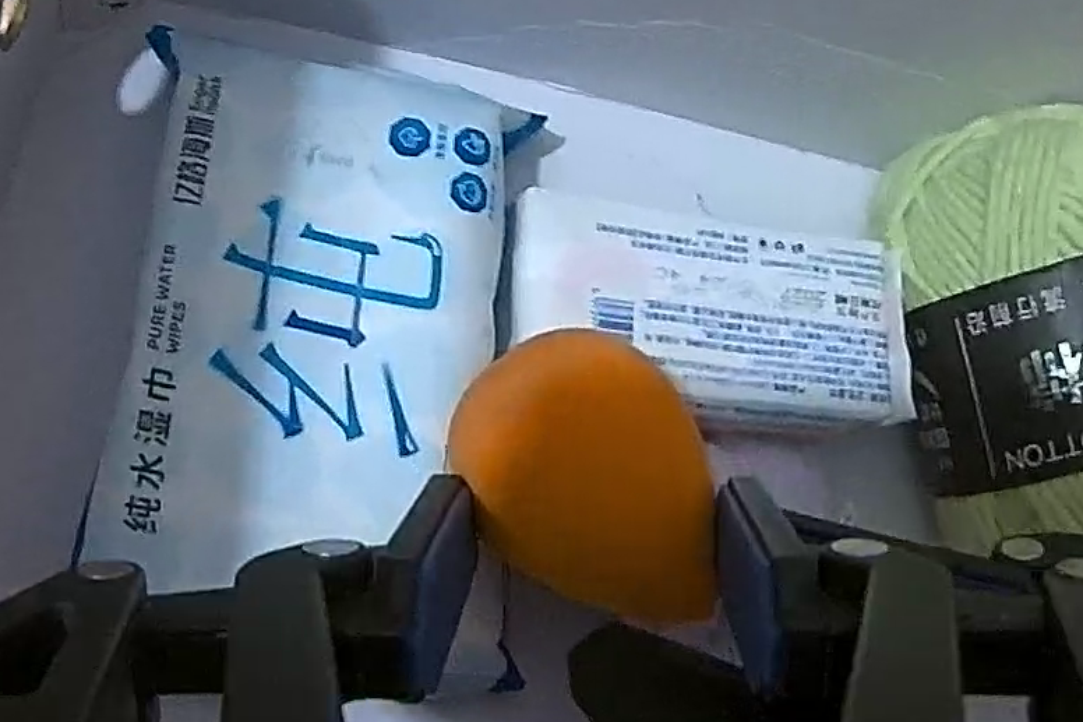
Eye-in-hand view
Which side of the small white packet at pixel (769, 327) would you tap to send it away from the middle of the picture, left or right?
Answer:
left
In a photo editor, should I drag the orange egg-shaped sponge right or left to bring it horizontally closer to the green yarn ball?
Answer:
right
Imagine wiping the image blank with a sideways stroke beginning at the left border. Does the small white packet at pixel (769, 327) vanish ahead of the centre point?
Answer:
no
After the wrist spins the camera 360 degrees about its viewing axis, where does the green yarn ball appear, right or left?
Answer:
right
